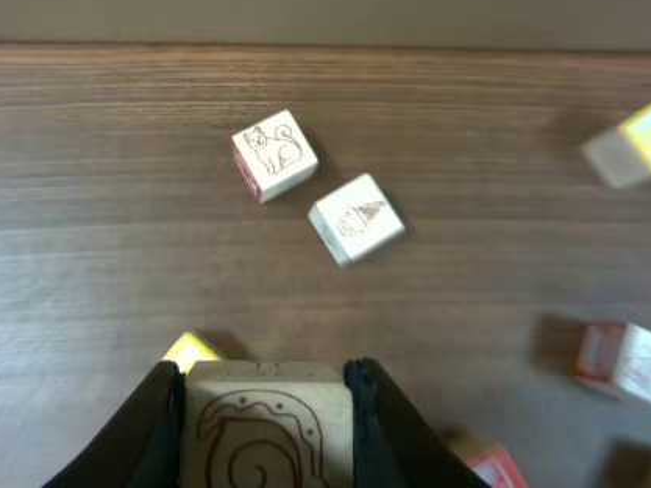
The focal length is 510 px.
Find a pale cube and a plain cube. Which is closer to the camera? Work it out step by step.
Pale cube: at (269, 417), depth ≈ 8.5 cm
Plain cube: at (633, 364), depth ≈ 22.0 cm
Depths: 8.5 < 22.0
Closer to the camera: pale cube
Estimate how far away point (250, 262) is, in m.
0.253
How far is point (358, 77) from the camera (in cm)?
27.6
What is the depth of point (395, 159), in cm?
26.7
